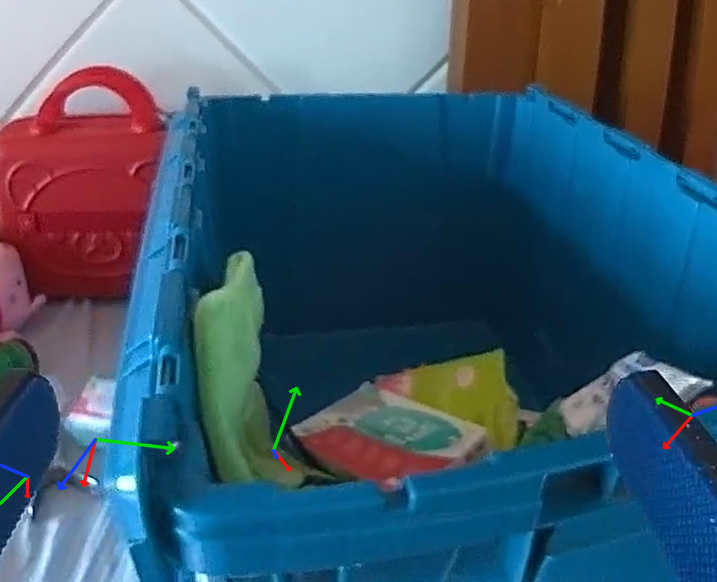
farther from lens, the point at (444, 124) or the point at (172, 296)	the point at (444, 124)
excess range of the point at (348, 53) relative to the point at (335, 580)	0.682 m
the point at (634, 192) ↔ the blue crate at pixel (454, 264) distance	0.295 m
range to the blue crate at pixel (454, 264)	0.800 m
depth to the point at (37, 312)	0.785 m
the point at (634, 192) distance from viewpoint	0.536 m
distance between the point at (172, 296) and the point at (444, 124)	0.512 m
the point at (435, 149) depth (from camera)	0.738 m
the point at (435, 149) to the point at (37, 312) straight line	0.533 m
